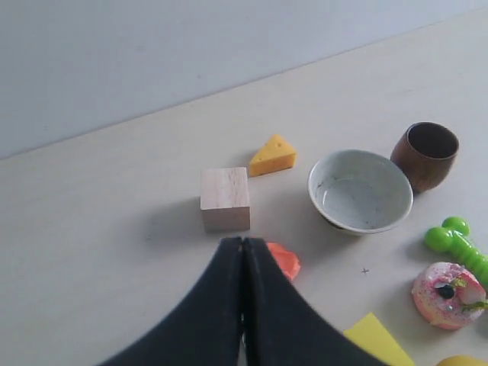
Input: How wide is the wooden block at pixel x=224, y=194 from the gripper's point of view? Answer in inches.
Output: The width across the wooden block at pixel x=224, y=194 works out to 2.4 in.
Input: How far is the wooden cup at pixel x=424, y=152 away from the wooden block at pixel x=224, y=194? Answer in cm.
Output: A string stretched from the wooden cup at pixel x=424, y=152 to the wooden block at pixel x=224, y=194 would measure 28.6 cm.
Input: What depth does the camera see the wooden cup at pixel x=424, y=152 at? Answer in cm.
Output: Along the camera's viewing axis, the wooden cup at pixel x=424, y=152 is 52.6 cm out.
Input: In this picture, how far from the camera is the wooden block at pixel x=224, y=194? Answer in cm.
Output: In camera coordinates, the wooden block at pixel x=224, y=194 has a depth of 47.0 cm.
